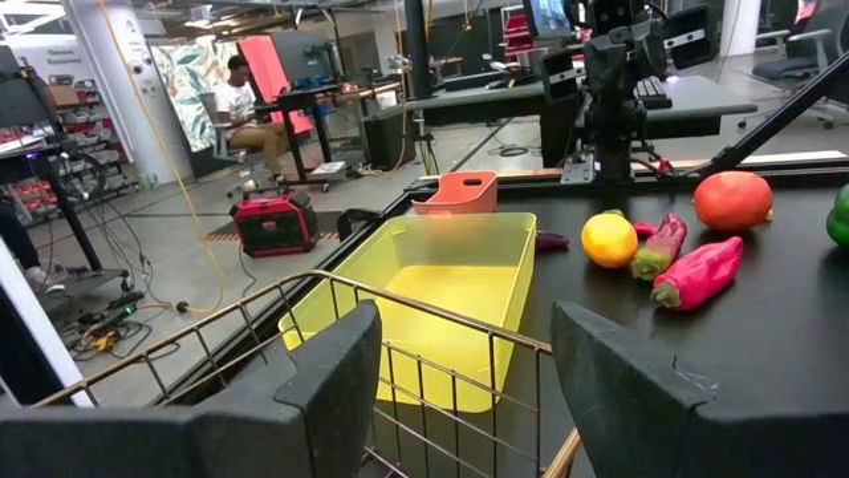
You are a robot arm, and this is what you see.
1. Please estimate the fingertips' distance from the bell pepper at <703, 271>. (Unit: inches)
roughly 14.8 inches
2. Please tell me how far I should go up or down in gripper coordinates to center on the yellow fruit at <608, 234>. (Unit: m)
It's 0.093 metres down in the gripper's frame.
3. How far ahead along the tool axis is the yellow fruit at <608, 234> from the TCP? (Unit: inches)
About 13.4 inches.
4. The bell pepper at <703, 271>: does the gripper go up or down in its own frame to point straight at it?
Shift down.
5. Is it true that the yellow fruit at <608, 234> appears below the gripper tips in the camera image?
No.
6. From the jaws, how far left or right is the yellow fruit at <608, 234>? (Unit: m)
Approximately 0.182 metres right.
